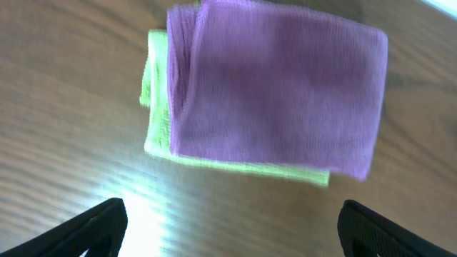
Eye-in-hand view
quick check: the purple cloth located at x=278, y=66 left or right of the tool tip right
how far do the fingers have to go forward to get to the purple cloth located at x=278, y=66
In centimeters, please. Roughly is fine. 9
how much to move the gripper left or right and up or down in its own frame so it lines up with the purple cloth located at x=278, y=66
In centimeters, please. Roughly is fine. right 3; up 4
